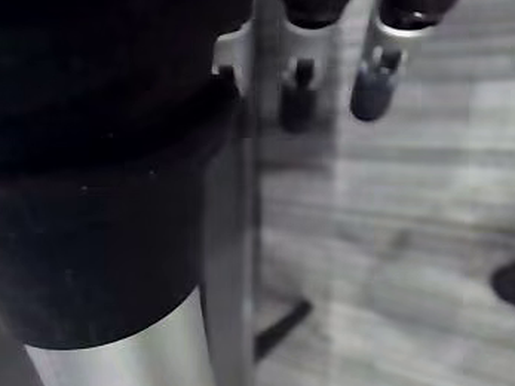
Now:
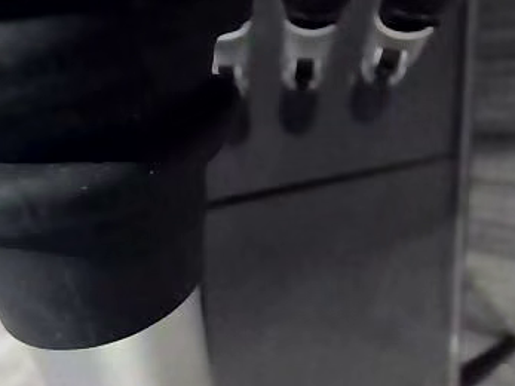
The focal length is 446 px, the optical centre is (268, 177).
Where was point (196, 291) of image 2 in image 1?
on the gripper
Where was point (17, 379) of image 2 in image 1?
out of view
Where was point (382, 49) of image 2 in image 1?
on the gripper
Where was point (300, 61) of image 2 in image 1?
on the gripper
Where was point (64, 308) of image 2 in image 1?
on the gripper
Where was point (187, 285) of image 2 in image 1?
on the gripper
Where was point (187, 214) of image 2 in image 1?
on the gripper
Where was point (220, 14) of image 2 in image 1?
on the gripper
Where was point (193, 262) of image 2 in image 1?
on the gripper
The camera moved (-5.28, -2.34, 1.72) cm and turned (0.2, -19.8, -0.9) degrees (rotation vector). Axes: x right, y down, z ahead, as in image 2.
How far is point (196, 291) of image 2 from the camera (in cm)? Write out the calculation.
Match in image 1: it moves with the camera, so can't triangulate
Depth by eye ≈ 7.8 cm
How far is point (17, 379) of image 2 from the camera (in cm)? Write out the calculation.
Match in image 1: out of view, so can't triangulate
Depth by eye ≈ 25.1 cm
